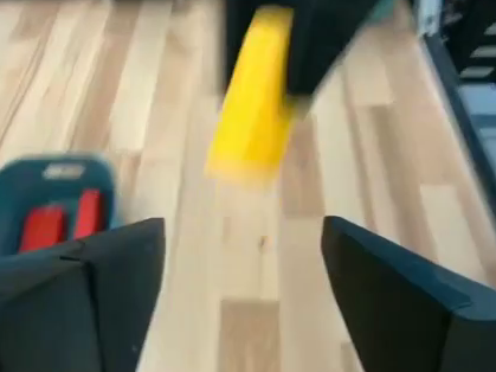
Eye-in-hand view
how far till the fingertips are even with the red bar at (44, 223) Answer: I'd say 201 mm.
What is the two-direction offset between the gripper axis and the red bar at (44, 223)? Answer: Move the gripper 154 mm to the left and 104 mm down.
